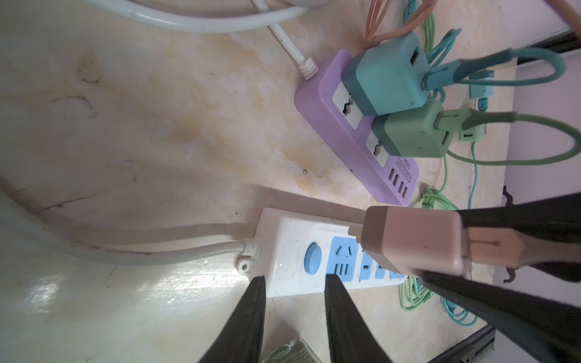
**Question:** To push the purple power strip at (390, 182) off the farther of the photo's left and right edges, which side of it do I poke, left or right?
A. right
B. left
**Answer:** A. right

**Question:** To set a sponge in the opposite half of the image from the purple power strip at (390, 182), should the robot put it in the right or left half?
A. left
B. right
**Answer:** A. left

